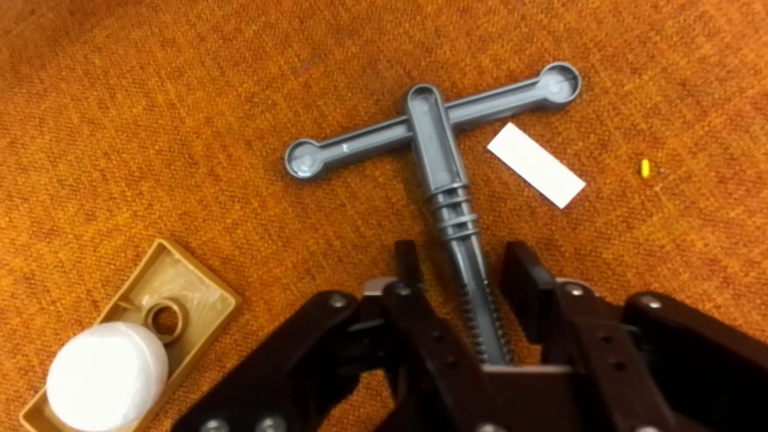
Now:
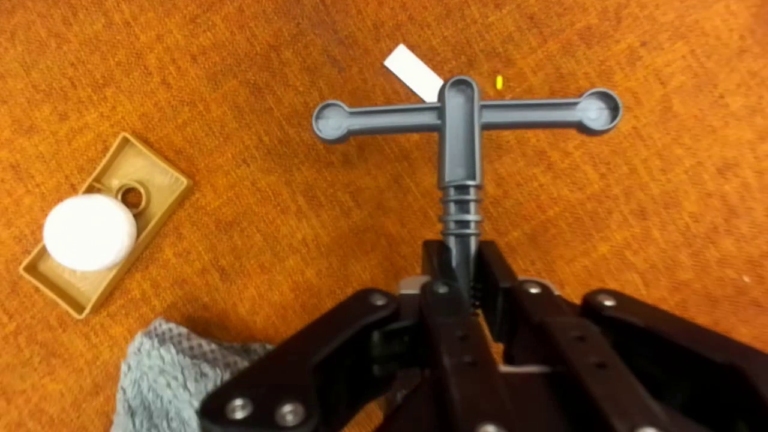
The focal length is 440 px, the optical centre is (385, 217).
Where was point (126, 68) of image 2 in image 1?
[167, 157]
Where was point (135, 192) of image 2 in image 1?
[170, 312]
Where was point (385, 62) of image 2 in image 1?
[491, 144]
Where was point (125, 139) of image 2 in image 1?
[160, 247]
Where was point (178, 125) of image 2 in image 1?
[226, 226]
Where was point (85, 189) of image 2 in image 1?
[108, 310]
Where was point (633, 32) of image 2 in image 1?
out of view
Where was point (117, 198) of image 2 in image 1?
[147, 322]
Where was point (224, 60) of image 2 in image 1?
[286, 145]
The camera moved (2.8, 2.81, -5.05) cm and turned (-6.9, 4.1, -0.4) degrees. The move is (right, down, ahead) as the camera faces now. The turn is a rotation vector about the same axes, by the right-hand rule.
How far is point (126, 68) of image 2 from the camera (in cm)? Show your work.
Same point in image 1: (167, 157)
Lens distortion: small
With the camera's turn undone = (167, 157) rotated by (6.9, -4.1, 0.4) degrees = (121, 97)
Shift in y = 97 - 68 = 29 px
Pixels from centre = 97 - 217 = -120 px
Depth = (focal length × move down - pixels from centre × move ahead) / shift = (440 × 2.81 - (-120) × (-5.05)) / 29 = (1236.4 - 606) / 29 = 630.4 / 29 = 21.7 cm
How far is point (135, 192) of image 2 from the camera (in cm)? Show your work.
Same point in image 1: (170, 312)
Lens distortion: small
With the camera's turn undone = (170, 312) rotated by (6.9, -4.1, 0.4) degrees = (134, 259)
Shift in y = 259 - 192 = 67 px
Pixels from centre = 259 - 217 = 42 px
Depth = (focal length × move down - pixels from centre × move ahead) / shift = (440 × 2.81 - 42 × (-5.05)) / 67 = (1236.4 - (-212.1)) / 67 = 1448.5 / 67 = 21.6 cm
